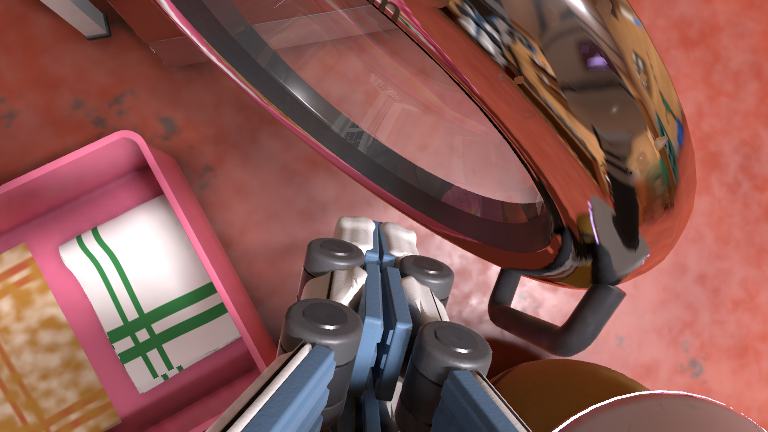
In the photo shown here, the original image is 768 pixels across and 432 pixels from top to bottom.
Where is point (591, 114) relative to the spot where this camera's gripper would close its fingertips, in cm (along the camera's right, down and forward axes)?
(7.4, -6.2, 1.4)

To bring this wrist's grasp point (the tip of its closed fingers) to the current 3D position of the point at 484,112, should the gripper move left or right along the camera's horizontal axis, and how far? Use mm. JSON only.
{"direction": "right", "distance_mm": 47}

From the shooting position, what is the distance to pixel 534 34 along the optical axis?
14.5 cm

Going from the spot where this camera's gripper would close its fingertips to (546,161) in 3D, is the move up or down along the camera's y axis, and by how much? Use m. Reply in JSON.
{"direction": "up", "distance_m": 0.049}

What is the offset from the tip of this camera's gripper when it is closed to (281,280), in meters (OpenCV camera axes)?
(-0.154, 0.072, 0.623)

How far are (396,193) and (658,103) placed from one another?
34.6 centimetres

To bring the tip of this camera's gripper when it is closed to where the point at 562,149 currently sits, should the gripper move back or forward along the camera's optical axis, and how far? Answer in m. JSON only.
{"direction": "forward", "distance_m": 0.027}

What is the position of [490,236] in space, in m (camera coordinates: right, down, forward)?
(0.089, 0.017, 0.409)

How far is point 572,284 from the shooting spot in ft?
1.047

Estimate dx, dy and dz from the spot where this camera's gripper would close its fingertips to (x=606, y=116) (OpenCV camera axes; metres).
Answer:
(0.080, -0.061, 0.015)

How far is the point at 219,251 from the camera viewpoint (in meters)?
0.716

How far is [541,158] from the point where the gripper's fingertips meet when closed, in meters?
0.091

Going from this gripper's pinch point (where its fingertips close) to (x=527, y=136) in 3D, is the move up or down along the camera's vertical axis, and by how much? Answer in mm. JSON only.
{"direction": "up", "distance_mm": 57}

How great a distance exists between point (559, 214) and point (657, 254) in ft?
0.186

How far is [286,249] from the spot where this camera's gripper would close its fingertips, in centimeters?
64.3

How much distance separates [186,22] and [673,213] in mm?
395

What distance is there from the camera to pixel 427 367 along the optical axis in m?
0.090

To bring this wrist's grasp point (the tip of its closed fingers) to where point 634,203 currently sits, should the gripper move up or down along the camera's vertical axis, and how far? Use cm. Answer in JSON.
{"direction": "up", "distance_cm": 3.4}

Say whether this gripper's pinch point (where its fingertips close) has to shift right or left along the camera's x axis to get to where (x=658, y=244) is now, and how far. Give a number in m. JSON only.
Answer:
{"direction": "right", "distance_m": 0.132}

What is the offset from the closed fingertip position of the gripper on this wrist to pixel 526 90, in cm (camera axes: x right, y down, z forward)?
(5.2, -6.9, 1.1)
